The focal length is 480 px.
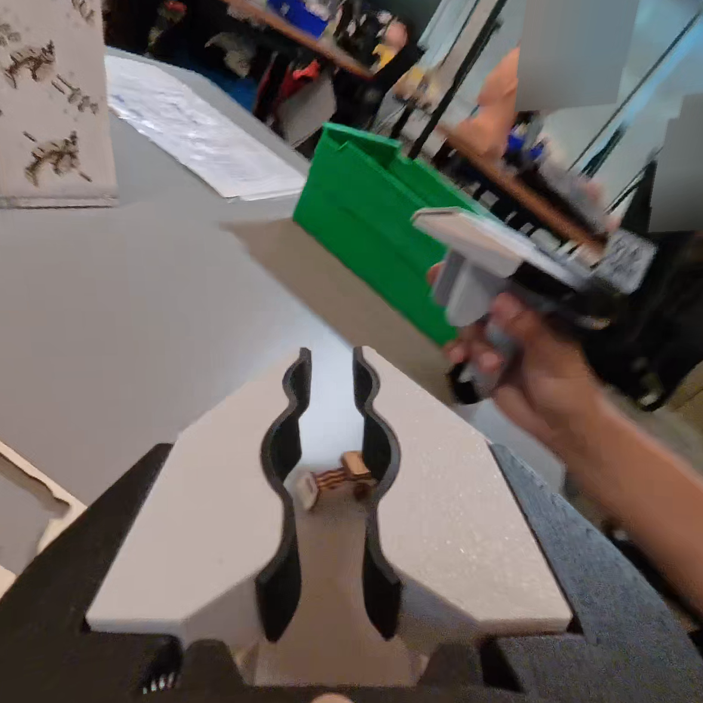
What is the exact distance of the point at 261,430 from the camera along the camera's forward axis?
0.316 feet

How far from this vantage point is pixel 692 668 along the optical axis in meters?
0.057

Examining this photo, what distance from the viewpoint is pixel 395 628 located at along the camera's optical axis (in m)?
0.072

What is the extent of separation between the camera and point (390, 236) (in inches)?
20.15

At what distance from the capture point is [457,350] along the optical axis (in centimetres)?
35.5

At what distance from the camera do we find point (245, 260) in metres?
0.429

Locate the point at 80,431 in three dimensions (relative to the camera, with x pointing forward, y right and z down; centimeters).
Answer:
(21.7, -12.6, 3.8)

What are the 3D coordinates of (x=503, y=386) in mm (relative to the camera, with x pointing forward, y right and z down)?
(361, 112, 28)

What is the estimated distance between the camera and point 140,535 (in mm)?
72

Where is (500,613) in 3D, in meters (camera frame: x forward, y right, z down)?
(0.062, 0.020, 0.036)

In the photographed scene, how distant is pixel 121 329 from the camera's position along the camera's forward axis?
0.282 meters

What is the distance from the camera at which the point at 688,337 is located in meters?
1.915

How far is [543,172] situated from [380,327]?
1.387m
